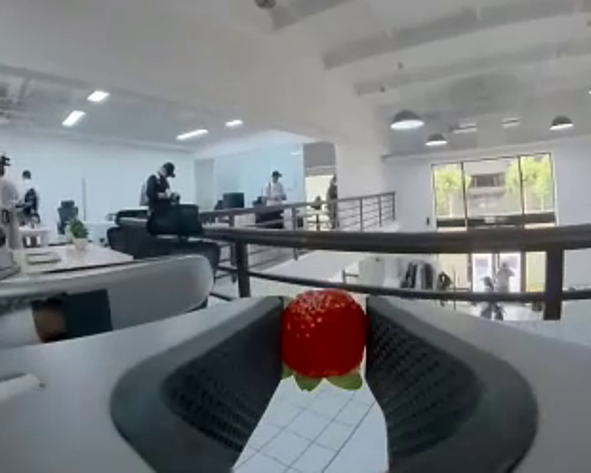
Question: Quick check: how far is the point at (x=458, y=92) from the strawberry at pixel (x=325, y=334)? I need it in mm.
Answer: 6561 millimetres

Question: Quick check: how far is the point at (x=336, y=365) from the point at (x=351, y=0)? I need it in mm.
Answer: 3981 millimetres

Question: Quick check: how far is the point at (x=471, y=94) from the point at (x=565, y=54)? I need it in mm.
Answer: 2043 millimetres

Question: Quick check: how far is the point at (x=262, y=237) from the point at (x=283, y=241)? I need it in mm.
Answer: 128 millimetres

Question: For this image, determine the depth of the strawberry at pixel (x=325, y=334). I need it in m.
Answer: 0.107 metres

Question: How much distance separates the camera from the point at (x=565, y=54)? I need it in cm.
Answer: 298.5 centimetres

